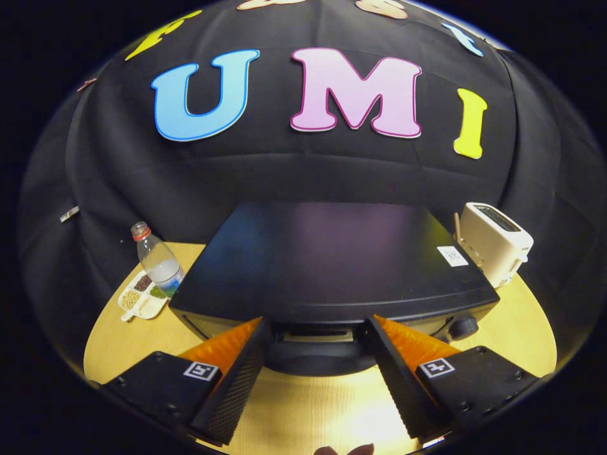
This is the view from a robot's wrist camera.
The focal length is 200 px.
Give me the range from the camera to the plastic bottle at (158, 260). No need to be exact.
approx. 11 in
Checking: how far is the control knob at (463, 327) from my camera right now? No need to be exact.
approx. 5 in
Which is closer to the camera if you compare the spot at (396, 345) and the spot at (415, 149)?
the spot at (396, 345)
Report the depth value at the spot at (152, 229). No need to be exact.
approx. 25 in
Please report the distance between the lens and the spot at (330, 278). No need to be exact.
approx. 8 in
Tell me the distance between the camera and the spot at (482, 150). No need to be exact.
approx. 18 in
